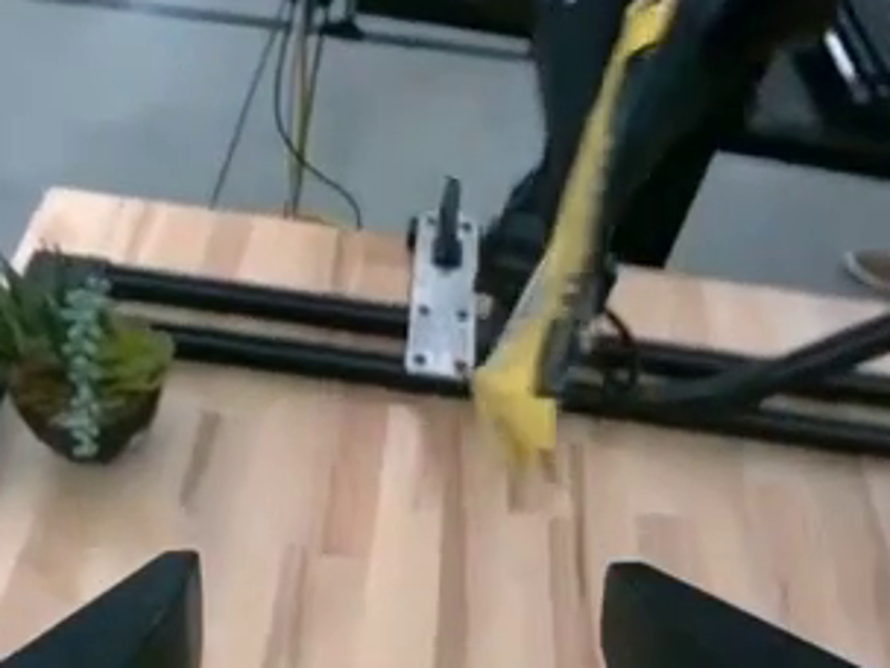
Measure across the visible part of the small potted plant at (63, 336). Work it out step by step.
Actual span ≈ 8.9 cm
Endpoints: (7, 391), (110, 292)
Span in the image = √((110 - 7)² + (391 - 292)²) = 143 px
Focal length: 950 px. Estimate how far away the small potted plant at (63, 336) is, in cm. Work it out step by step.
Depth = focal length × actual span / span in the image = 950 × 8.9 / 143 = 59.1 cm
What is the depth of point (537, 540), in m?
0.628
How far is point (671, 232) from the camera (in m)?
0.990
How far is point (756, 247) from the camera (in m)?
2.209
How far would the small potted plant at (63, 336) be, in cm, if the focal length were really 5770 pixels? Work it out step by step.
Depth = focal length × actual span / span in the image = 5770 × 8.9 / 143 = 359.1 cm
